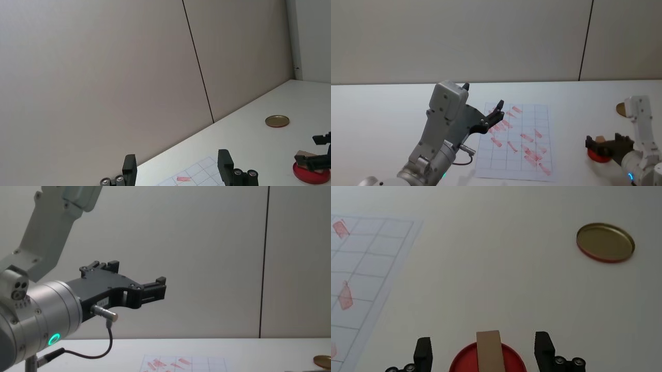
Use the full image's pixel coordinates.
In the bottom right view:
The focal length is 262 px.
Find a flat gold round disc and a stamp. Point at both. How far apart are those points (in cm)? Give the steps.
Flat gold round disc: pixel (606, 241), depth ≈ 31.8 cm
Stamp: pixel (491, 363), depth ≈ 19.1 cm
Gap across the image ≈ 18.2 cm
Depth gap = 31.8 - 19.1 = 12.7 cm
Distance = √(gap across the image² + depth gap²) = √(18.2² + 12.7²) = 22.2 cm
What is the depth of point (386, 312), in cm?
26.4
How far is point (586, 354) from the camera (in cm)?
23.2
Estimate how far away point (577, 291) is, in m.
0.277
